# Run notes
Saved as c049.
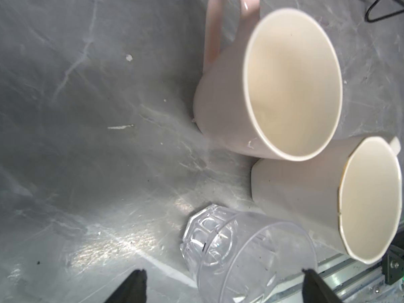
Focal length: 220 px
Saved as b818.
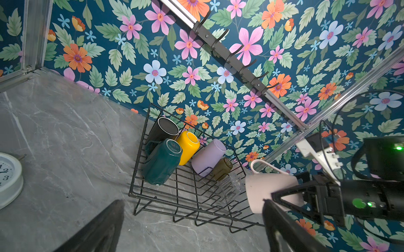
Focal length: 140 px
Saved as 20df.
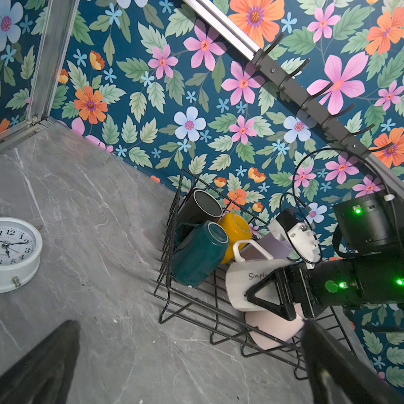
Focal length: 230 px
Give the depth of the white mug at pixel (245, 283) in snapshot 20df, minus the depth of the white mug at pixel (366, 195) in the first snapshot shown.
193 mm.
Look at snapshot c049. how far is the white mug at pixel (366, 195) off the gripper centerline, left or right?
Right 124 mm.
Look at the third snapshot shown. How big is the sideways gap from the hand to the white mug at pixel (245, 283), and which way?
Right 95 mm.
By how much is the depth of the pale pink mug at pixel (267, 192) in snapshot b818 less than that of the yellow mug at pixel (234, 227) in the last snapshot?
198 mm.
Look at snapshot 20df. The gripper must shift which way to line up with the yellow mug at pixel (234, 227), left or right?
Right.
